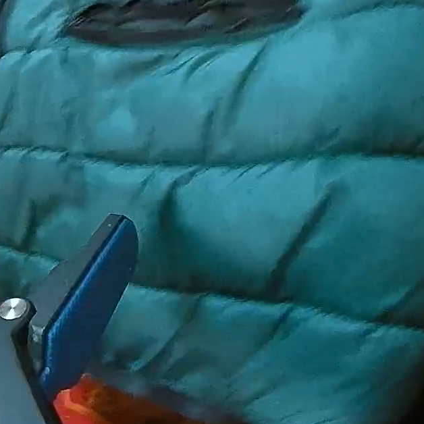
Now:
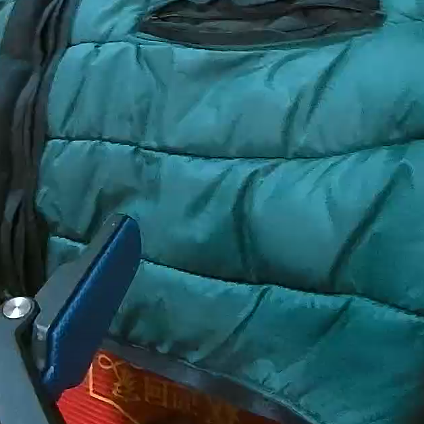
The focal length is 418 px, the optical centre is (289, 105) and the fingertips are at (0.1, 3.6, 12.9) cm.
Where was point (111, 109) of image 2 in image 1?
[38, 116]
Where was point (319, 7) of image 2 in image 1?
[234, 3]
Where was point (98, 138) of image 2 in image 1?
[28, 146]
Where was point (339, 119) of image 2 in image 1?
[260, 122]
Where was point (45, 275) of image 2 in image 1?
out of view
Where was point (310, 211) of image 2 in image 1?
[241, 219]
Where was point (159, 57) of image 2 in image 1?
[82, 62]
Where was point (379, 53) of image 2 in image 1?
[298, 50]
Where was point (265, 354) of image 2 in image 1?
[207, 362]
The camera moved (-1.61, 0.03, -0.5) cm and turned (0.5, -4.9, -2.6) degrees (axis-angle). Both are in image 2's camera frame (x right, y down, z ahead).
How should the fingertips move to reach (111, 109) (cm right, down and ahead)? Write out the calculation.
Same point in image 1: (38, 116)
Lens distortion: too large to triangulate
Depth ≈ 17.1 cm
Right of the camera ≈ -7.8 cm
Down from the camera ≈ 0.1 cm
Offset = (right, down, depth) − fingertips = (-7.8, 0.1, 17.1) − (0.1, 3.6, 12.9) = (-7.9, -3.5, 4.2) cm
Between the fingers? no
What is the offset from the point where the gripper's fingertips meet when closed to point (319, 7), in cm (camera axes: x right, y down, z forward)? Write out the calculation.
Same point in image 1: (234, 3)
Lens distortion: small
With the camera's turn undone = (234, 3) rotated by (-0.5, 4.9, 2.6) degrees = (275, 6)
Disparity in x = 275 − 319 = -44 px
Pixels from centre = 275 − 289 = -14 px
Depth = (focal length × move right − pixels from centre × move ahead) ÷ disparity = (418 × (-1.61) − (-14) × (-0.5)) ÷ (-44) = (-672.98 − 7) ÷ (-44) = -679.98 ÷ (-44) = 15.5 cm
Right of the camera = (x − centre x) × depth ÷ focal length = (319 − 289) × 15.5 ÷ 418 = 1.1 cm
Down from the camera = (y − centre y) × depth ÷ focal length = (7 − 105) × 15.5 ÷ 418 = -3.6 cm
Offset = (right, down, depth) − fingertips = (1.1, -3.6, 15.5) − (0.1, 3.6, 12.9) = (1.0, -7.2, 2.6) cm
Between the fingers? no
